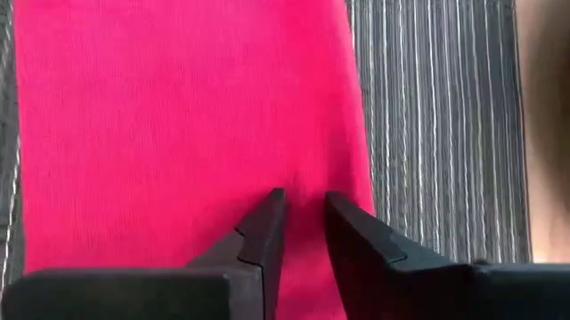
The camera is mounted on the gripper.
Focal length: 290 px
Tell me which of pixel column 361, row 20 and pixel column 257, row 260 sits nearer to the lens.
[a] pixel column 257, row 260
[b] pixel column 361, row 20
a
